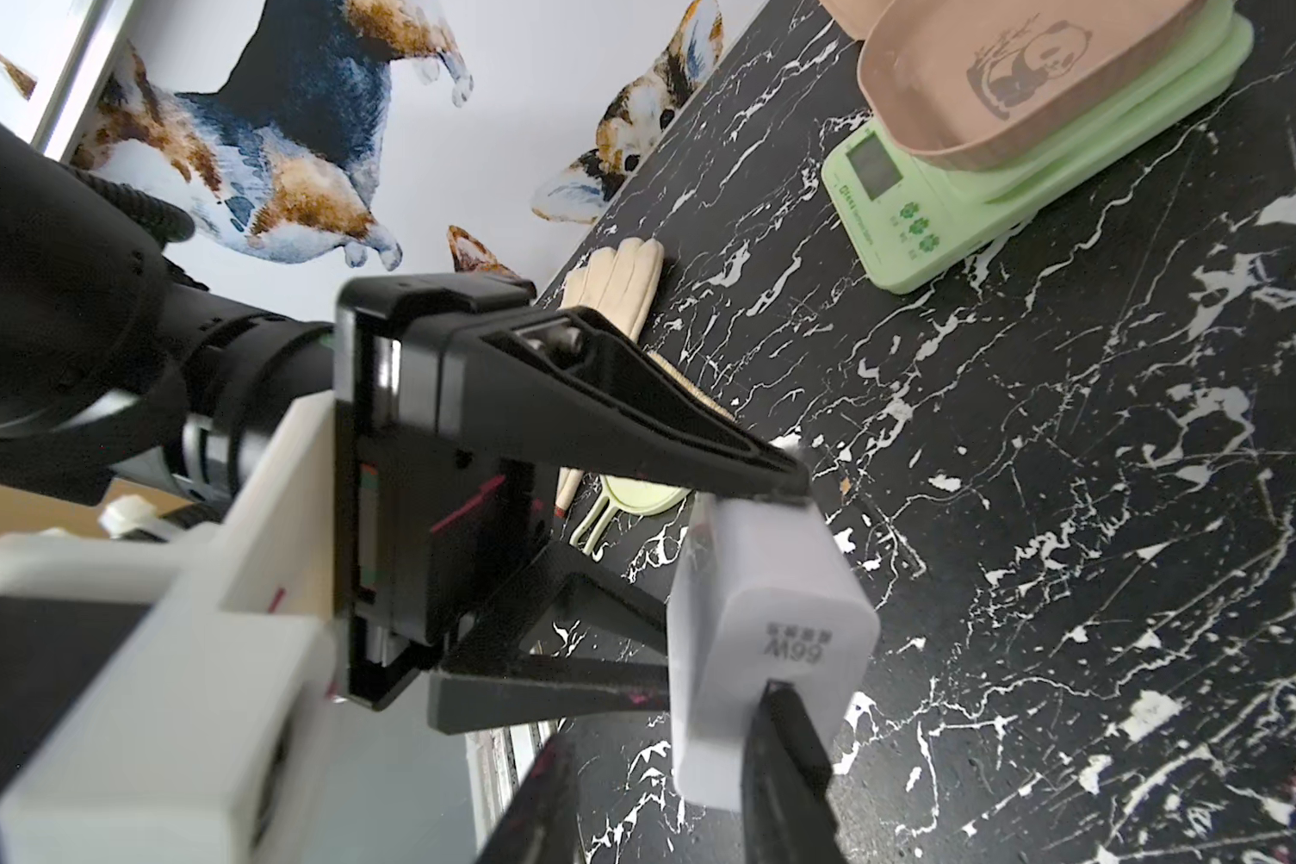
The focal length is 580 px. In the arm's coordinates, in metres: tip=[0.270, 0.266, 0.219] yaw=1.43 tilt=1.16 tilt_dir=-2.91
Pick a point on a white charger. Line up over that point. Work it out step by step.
White charger: at (771, 614)
Where the gripper would land: (724, 770)
Offset right in the image ≈ 0.019 m
Offset up in the image ≈ 0.021 m
Image right, in the arm's axes = (cos(yaw), sin(yaw)) = (cos(1.43), sin(1.43)) = (0.140, 0.990)
Image up, in the arm's axes = (-sin(yaw), cos(yaw)) = (-0.990, 0.140)
Move = offset right × image right + offset up × image up = 0.019 × (0.140, 0.990) + 0.021 × (-0.990, 0.140) = (-0.018, 0.022) m
Target = tip + move = (0.270, 0.266) + (-0.018, 0.022) = (0.252, 0.288) m
Distance to move = √((-0.018)² + 0.022²) = 0.028 m
Lined up to begin with (within 0.02 m)? 0.028 ≥ 0.02, so no
